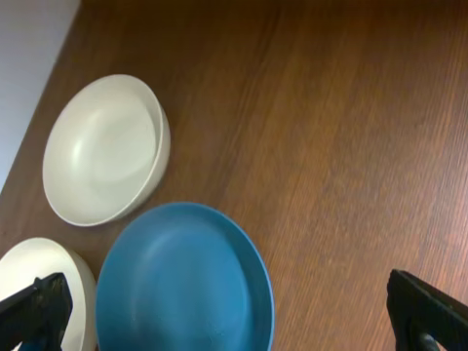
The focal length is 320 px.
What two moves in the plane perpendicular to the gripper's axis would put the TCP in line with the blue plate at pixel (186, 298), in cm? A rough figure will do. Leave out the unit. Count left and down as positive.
[4, 20]
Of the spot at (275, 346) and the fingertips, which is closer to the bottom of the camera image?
The spot at (275, 346)
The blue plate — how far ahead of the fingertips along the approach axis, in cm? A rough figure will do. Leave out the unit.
19
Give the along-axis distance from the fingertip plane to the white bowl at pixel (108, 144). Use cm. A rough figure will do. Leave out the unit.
37
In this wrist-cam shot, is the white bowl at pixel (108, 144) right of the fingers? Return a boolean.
False
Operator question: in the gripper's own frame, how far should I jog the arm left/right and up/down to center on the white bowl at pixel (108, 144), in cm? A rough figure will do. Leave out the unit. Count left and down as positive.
[17, 8]
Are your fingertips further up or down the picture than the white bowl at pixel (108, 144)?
Down
